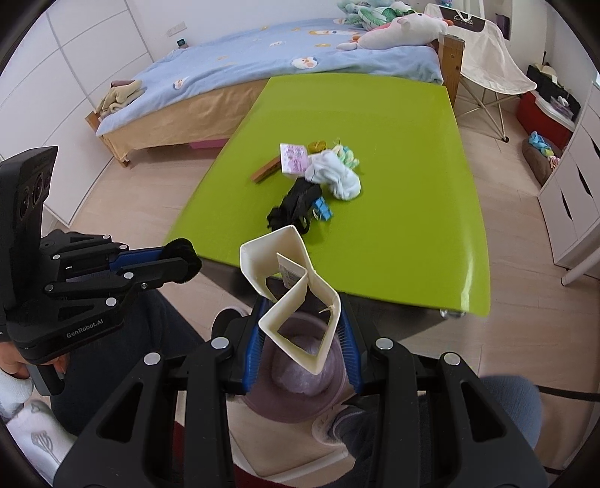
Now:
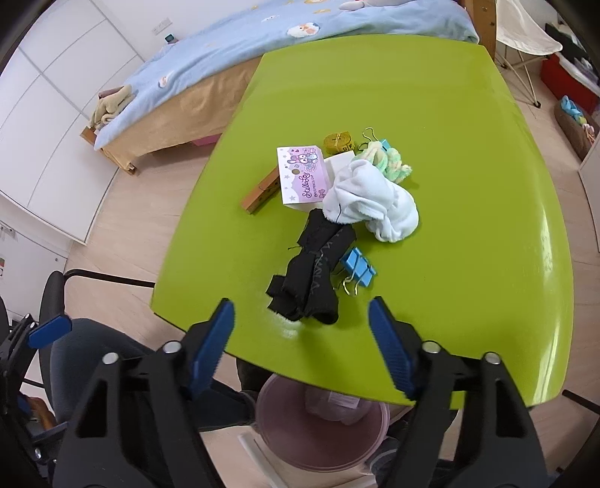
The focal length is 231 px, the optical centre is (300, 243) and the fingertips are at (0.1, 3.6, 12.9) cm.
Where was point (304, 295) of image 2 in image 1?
[292, 210]
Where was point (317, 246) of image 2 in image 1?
[300, 192]
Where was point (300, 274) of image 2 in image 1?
[290, 201]
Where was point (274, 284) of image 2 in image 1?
[273, 211]
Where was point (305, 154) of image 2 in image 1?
[296, 149]
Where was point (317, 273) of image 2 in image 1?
[299, 201]
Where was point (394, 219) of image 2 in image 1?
[345, 185]
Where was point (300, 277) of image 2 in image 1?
[290, 203]
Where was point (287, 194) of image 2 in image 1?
[284, 167]
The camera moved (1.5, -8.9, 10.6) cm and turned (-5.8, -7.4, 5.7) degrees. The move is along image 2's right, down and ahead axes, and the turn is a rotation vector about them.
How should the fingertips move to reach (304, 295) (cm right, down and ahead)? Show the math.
Same point in image 1: (292, 210)
Lens distortion: small
Corrected for the turn = (292, 210) rotated by (5.8, 7.4, -5.7) degrees = (318, 185)
Parallax in y = 185 - 295 = -110 px
Pixels from centre = 185 - 243 = -58 px
Depth = (focal length * move down - pixels from centre * move ahead) / parallax = (231 * (-8.9) - (-58) * 10.6) / (-110) = (-2055.9 - (-614.8)) / (-110) = -1441.1 / (-110) = 13.1 cm
Right of the camera = (x - centre x) * depth / focal length = (304 - 300) * 13.1 / 231 = 0.2 cm
Down from the camera = (y - centre y) * depth / focal length = (295 - 243) * 13.1 / 231 = 2.9 cm
Offset = (right, down, depth) - fingertips = (0.2, 2.9, 13.1) - (0.1, 3.6, 12.9) = (0.1, -0.7, 0.2) cm
If I closed now, would that point be between the fingertips? yes
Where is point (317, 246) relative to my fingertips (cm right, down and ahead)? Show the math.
Same point in image 1: (300, 192)
Lens distortion: small
Corrected for the turn = (300, 192) rotated by (5.8, 7.4, -5.7) degrees = (324, 165)
Parallax in y = 165 - 246 = -81 px
Pixels from centre = 165 - 243 = -78 px
Depth = (focal length * move down - pixels from centre * move ahead) / parallax = (231 * (-8.9) - (-78) * 10.6) / (-81) = (-2055.9 - (-826.8)) / (-81) = -1229.1 / (-81) = 15.2 cm
Right of the camera = (x - centre x) * depth / focal length = (317 - 300) * 15.2 / 231 = 1.1 cm
Down from the camera = (y - centre y) * depth / focal length = (246 - 243) * 15.2 / 231 = 0.2 cm
Offset = (right, down, depth) - fingertips = (1.1, 0.2, 15.2) - (0.1, 3.6, 12.9) = (1.0, -3.4, 2.3) cm
If I closed now, would that point be between the fingertips? no
